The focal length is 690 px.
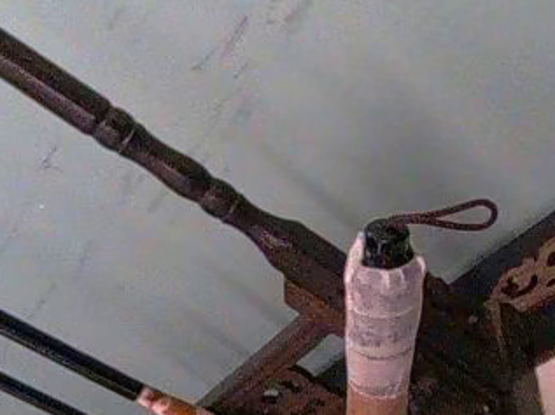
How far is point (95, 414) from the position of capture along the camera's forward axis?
1.780 ft

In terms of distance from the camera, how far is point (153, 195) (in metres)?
0.396

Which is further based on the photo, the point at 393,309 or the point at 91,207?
the point at 91,207

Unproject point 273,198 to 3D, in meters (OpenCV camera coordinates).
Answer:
(-0.001, -0.005, 0.383)

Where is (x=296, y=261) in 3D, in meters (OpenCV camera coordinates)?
(0.007, 0.019, 0.242)

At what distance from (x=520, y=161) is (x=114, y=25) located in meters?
0.207

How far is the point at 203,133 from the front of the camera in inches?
14.25

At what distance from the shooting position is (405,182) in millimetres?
360

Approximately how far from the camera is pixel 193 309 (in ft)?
1.492

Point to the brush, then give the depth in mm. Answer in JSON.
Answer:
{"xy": [377, 398], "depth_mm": 137}

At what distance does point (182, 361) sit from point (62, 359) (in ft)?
0.720

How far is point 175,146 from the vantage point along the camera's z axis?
371mm

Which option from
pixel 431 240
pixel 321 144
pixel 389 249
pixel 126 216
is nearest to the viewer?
pixel 389 249

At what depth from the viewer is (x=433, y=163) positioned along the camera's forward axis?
350mm

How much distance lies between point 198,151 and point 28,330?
13.3 centimetres

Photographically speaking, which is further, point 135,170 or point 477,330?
point 135,170

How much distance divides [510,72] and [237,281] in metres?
0.208

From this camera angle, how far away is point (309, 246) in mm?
244
